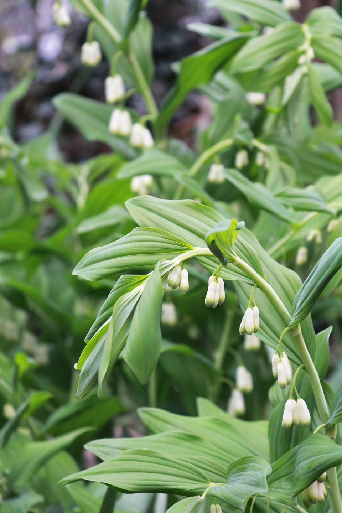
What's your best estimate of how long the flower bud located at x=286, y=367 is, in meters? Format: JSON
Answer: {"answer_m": 0.022}
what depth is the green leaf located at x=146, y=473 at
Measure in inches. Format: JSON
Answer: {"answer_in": 17.7}
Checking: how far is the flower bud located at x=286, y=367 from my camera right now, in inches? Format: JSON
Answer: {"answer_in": 17.7}
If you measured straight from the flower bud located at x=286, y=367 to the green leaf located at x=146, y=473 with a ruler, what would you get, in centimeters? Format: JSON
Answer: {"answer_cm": 11.4}
